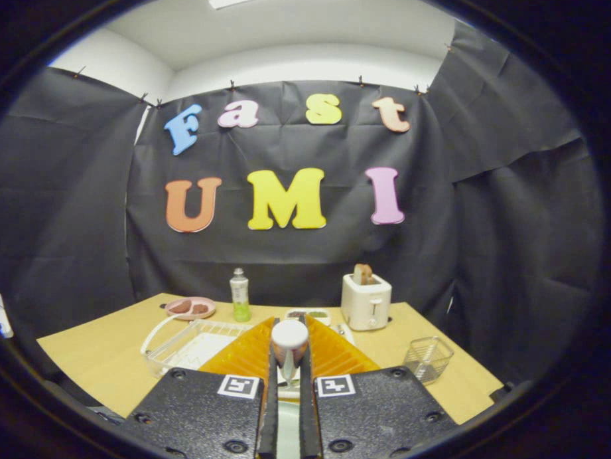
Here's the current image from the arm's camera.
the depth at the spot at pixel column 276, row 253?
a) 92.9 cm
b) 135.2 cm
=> a
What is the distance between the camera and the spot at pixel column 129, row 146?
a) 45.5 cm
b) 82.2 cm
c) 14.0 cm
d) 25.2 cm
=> b
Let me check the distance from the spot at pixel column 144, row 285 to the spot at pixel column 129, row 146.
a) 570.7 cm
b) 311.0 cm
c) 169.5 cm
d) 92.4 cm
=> d
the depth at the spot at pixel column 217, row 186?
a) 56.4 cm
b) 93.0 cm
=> b
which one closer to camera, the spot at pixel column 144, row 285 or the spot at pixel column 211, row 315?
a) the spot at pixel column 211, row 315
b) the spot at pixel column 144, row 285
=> a
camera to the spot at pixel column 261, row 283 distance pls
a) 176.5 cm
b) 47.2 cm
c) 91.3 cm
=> c
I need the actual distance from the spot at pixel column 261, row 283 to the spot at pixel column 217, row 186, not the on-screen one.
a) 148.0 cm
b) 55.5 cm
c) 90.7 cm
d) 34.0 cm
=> b
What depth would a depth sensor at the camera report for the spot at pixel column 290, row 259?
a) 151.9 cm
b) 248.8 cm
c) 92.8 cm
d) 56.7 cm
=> c
